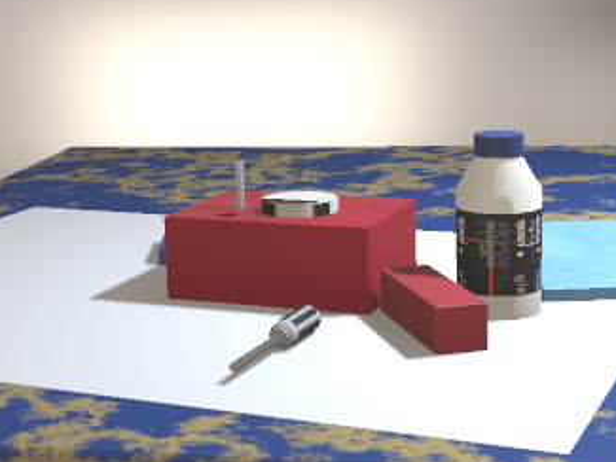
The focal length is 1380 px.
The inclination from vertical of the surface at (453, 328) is 0°.
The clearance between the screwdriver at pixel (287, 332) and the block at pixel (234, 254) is 42 millimeters.
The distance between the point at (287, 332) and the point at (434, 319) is 84 millimeters.
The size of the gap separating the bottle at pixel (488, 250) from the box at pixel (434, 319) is 14 millimeters.
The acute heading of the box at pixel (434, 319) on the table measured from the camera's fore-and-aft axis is 15°.
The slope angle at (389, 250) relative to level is 90°.
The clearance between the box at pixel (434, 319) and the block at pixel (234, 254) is 5 millimeters.
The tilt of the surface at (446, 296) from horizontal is 1°.
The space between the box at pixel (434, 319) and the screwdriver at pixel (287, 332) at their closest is 48 millimeters.
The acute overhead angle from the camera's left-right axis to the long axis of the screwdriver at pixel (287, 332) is 67°.
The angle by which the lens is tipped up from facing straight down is 78°.
